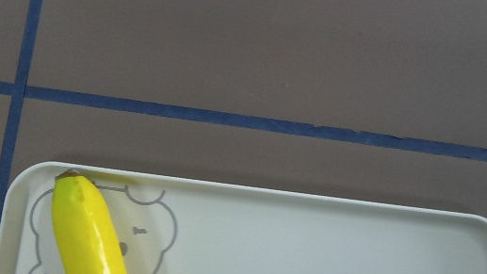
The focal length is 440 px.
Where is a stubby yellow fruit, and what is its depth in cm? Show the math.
Position in the image: (83, 227)
Opposite edges: (65, 270), (124, 264)
Apparent size = √((124 − 65)² + (270 − 264)²) = 59 px
Actual size ≈ 4.0 cm
Distance = focal length × actual size ÷ apparent size = 440 × 4.0 ÷ 59 = 29.8 cm
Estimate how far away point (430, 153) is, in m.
0.339
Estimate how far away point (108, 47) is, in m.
0.347
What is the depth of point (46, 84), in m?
0.346
